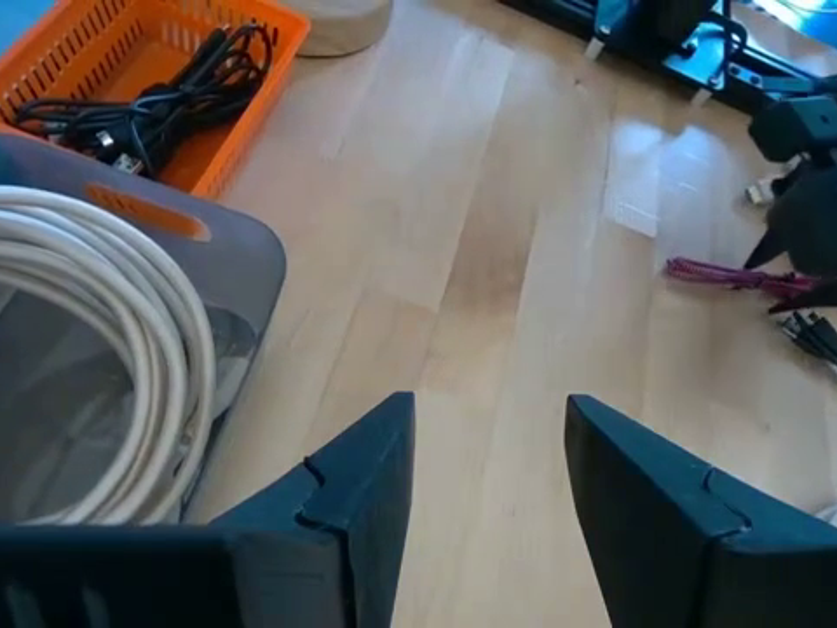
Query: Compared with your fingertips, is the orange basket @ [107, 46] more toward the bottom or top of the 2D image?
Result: Top.
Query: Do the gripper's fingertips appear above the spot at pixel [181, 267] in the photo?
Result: No.
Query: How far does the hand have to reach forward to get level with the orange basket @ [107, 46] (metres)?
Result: 0.266
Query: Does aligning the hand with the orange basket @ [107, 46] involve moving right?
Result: No.
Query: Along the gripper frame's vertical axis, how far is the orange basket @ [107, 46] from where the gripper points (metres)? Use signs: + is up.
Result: 0.094
